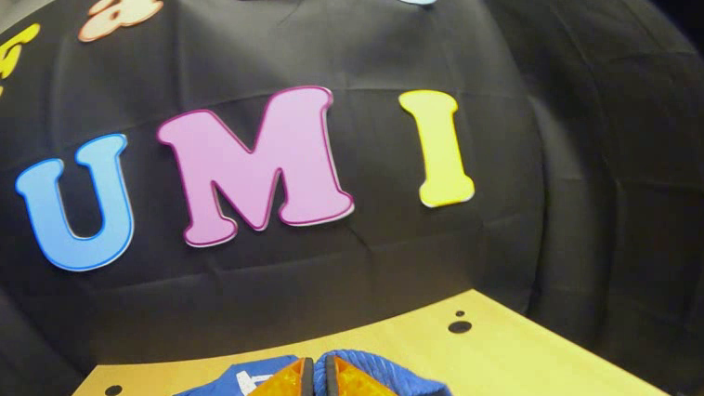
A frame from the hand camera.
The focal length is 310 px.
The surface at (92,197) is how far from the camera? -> 46.0cm
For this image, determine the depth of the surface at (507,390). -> 34.0cm
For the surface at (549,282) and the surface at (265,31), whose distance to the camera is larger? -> the surface at (549,282)
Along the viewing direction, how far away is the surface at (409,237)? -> 65.9cm
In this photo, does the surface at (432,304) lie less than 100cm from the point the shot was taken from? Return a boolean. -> true
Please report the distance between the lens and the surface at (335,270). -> 63.0cm
